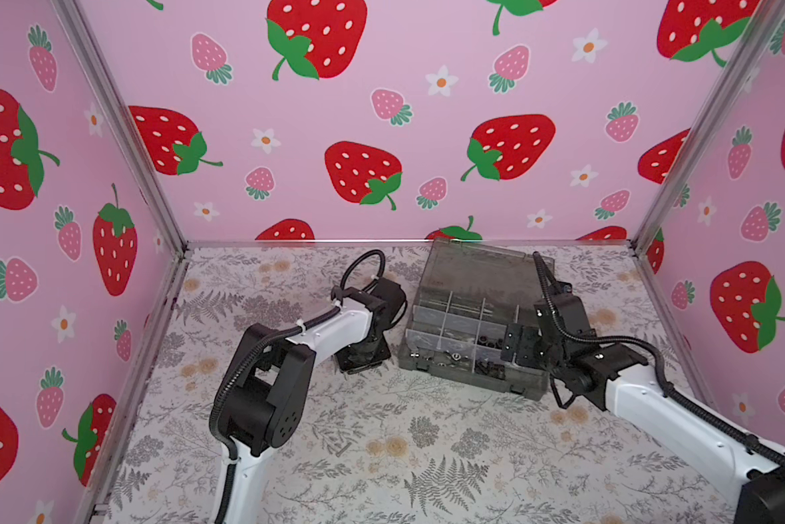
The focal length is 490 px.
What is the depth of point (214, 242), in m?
1.265
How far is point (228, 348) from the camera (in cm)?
104.6
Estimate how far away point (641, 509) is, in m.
0.833
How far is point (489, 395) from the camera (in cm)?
97.0
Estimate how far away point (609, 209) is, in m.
1.204
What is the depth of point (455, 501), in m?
0.844
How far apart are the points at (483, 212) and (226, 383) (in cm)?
81.7
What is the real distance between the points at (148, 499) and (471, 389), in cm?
62.4
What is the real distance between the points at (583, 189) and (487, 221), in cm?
23.3
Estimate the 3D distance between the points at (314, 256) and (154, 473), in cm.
58.5
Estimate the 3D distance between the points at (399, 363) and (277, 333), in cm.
43.9
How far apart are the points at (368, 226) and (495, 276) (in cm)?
34.0
